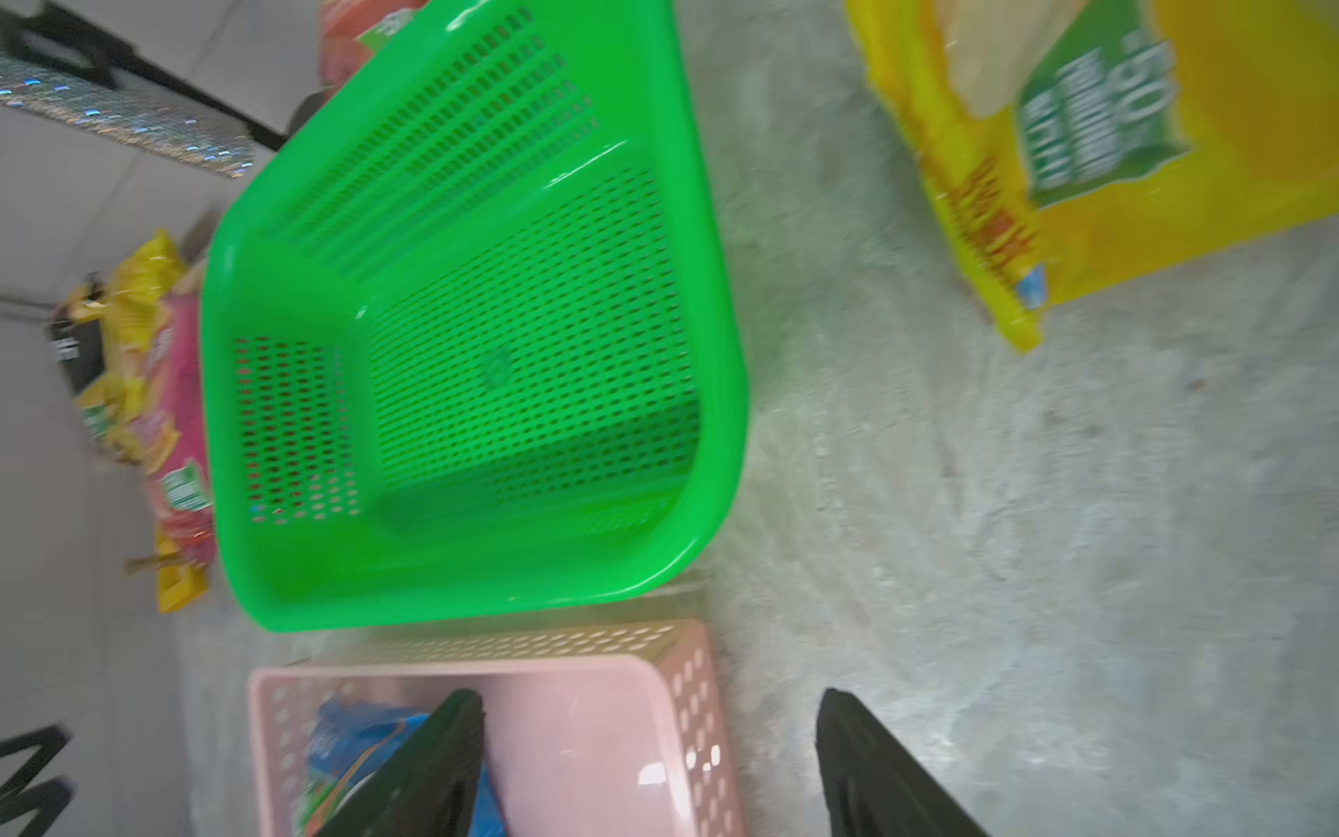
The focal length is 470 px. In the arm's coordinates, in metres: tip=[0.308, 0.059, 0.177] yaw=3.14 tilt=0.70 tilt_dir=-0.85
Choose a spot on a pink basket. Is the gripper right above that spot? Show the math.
Pink basket: at (607, 748)
Going straight down, the gripper lands at: (811, 564)
Gap right in the picture ≈ -0.125 m
Gap up in the picture ≈ -0.119 m
Picture right, in the arm's axes = (cos(yaw), sin(yaw)) = (cos(3.14), sin(3.14)) = (-1.000, 0.002)
Picture up, in the arm's axes = (-sin(yaw), cos(yaw)) = (-0.002, -1.000)
Move = gap right · picture right + gap up · picture up = -0.125 · (-1.000, 0.002) + (-0.119) · (-0.002, -1.000) = (0.125, 0.119) m
Target = tip + move = (0.308, 0.059) + (0.125, 0.119) = (0.433, 0.178) m
Length of the move = √(0.125² + 0.119²) = 0.173 m
Lined up (within 0.02 m)? 0.173 ≥ 0.02, so no
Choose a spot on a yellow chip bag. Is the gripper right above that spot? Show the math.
Yellow chip bag: at (1123, 134)
Going straight down, the gripper lands at: (811, 564)
Gap right in the picture ≈ 0.101 m
Gap up in the picture ≈ 0.137 m
Picture right, in the arm's axes = (cos(yaw), sin(yaw)) = (cos(3.14), sin(3.14)) = (-1.000, 0.002)
Picture up, in the arm's axes = (-sin(yaw), cos(yaw)) = (-0.002, -1.000)
Move = gap right · picture right + gap up · picture up = 0.101 · (-1.000, 0.002) + 0.137 · (-0.002, -1.000) = (-0.101, -0.137) m
Target = tip + move = (0.308, 0.059) + (-0.101, -0.137) = (0.207, -0.078) m
Length of the move = √((-0.101)² + (-0.137)²) = 0.170 m
Lined up (within 0.02 m)? 0.170 ≥ 0.02, so no
